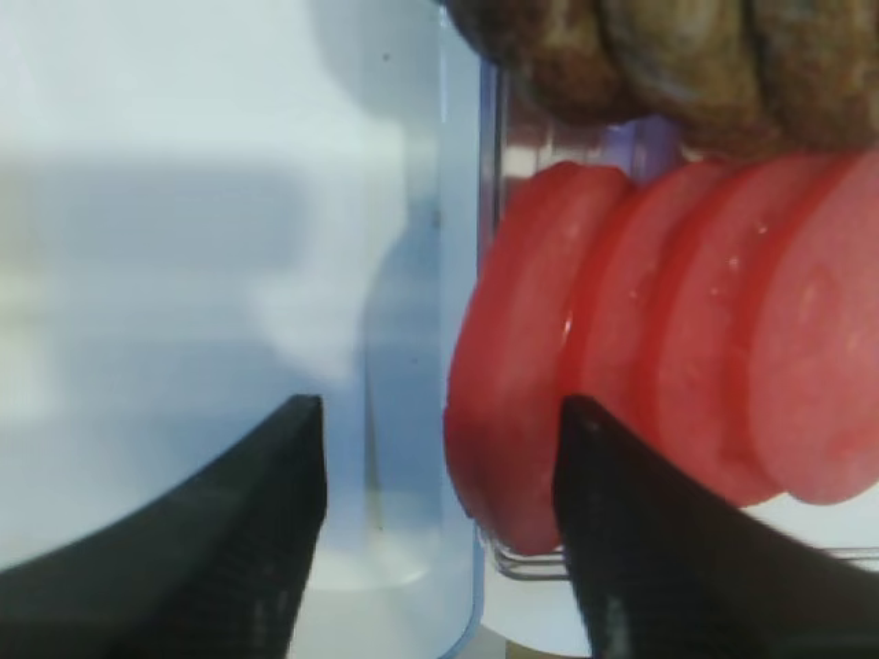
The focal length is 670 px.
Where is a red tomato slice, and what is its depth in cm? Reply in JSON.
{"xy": [501, 408], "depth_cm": 11.2}
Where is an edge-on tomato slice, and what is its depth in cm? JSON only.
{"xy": [804, 363], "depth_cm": 14.3}
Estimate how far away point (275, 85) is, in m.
0.15
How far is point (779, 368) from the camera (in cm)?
14.0
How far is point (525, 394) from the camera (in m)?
0.12
